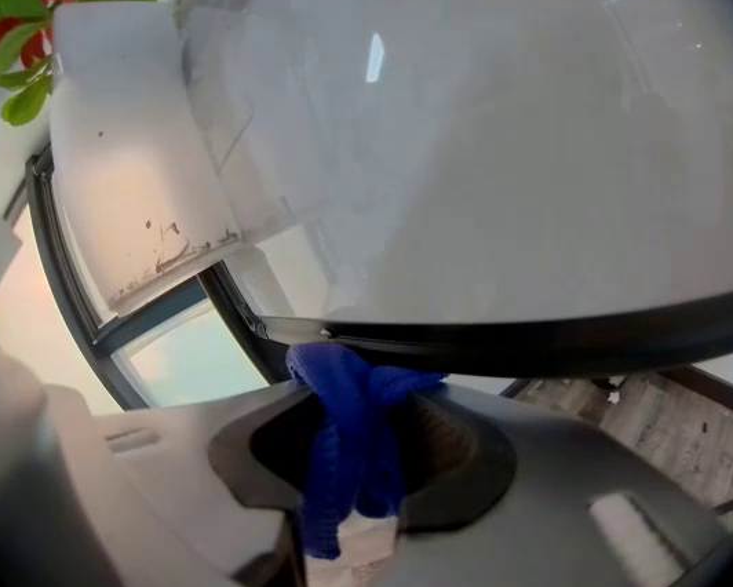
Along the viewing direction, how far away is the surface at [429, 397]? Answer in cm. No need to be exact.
Approx. 8 cm.
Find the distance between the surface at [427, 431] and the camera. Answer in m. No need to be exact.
Approx. 0.08 m.
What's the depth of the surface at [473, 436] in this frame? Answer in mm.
Approx. 57 mm.
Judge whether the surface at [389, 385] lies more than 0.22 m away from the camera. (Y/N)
N.
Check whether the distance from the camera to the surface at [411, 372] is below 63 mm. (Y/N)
N.
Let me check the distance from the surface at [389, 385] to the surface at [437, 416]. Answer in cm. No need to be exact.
Approx. 3 cm.
